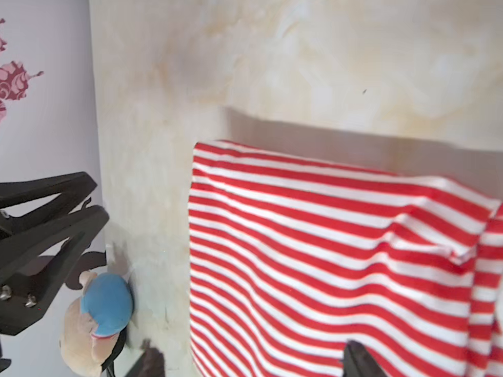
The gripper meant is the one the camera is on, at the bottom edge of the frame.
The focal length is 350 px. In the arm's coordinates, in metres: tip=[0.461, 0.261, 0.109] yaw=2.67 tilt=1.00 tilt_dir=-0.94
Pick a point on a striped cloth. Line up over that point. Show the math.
Striped cloth: at (333, 253)
Spot straight below the gripper: (406, 301)
Error right in the picture ~ -0.040 m
Error up in the picture ~ 0.009 m
Picture right, in the arm's axes = (cos(yaw), sin(yaw)) = (cos(2.67), sin(2.67)) = (-0.891, 0.454)
Picture up, in the arm's axes = (-sin(yaw), cos(yaw)) = (-0.454, -0.891)
Move = error right * picture right + error up * picture up = -0.040 * (-0.891, 0.454) + 0.009 * (-0.454, -0.891) = (0.032, -0.026) m
New position = tip + move = (0.461, 0.261) + (0.032, -0.026) = (0.493, 0.235) m
Length of the move = sqrt(0.032**2 + (-0.026)**2) = 0.041 m
Lined up before the move (within 0.02 m)? 0.041 >= 0.02, so no
